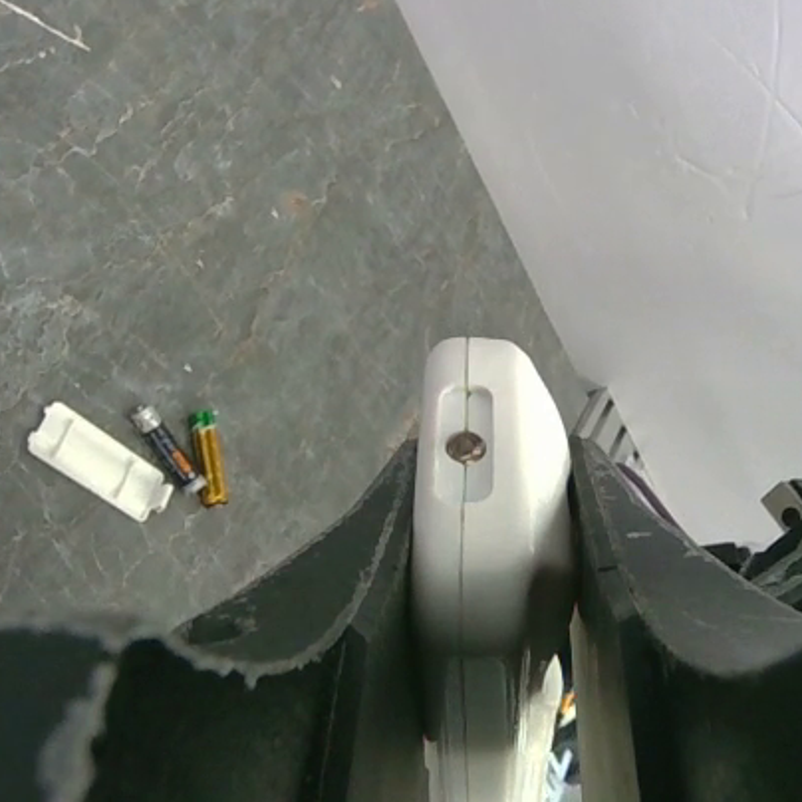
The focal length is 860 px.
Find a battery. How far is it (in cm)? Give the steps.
Position in the image: (173, 459)
Endpoints: (138, 409), (198, 493)
Size in the image = √((198 - 138)² + (493 - 409)²) = 103 px
Actual size ≈ 4.3 cm
Depth = focal length × actual size / size in the image = 860 × 4.3 / 103 = 35.9 cm
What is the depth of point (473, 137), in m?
0.74
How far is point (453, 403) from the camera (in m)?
0.12
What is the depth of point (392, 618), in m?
0.08
